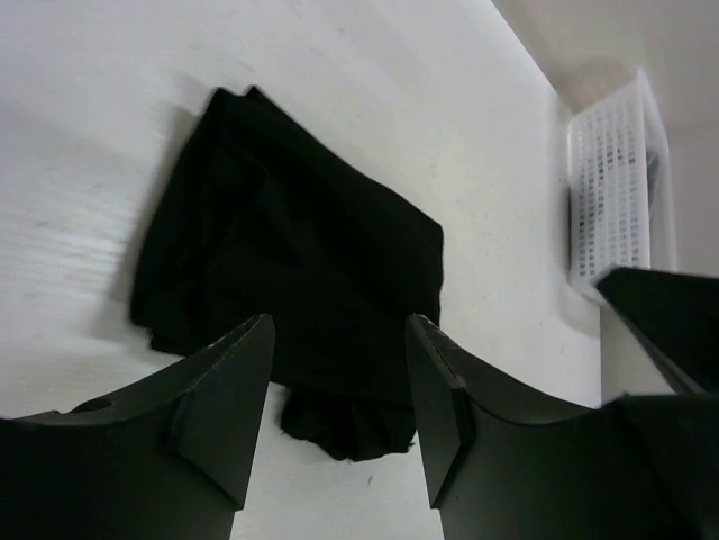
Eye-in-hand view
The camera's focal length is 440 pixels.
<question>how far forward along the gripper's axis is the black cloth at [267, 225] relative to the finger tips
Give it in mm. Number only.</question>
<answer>81</answer>
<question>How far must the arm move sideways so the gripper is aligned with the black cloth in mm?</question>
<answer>38 to the left</answer>
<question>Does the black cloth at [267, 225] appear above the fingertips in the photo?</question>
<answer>yes</answer>
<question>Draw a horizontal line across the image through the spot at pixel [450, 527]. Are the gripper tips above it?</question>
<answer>yes</answer>
